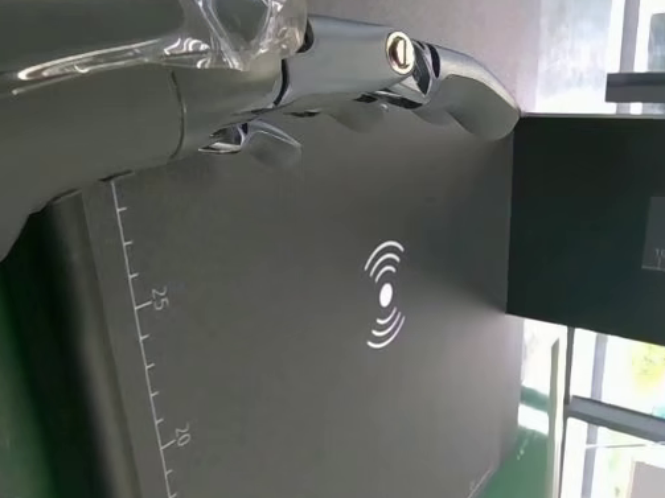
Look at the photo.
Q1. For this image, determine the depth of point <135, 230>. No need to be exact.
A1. Approx. 17 cm

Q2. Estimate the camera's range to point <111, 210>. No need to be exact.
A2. Approx. 16 cm

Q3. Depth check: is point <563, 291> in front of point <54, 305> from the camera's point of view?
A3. No

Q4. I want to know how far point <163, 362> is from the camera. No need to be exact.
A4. Approx. 18 cm

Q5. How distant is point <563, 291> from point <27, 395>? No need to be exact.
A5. Approx. 34 cm

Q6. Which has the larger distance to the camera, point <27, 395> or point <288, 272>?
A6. Point <288, 272>

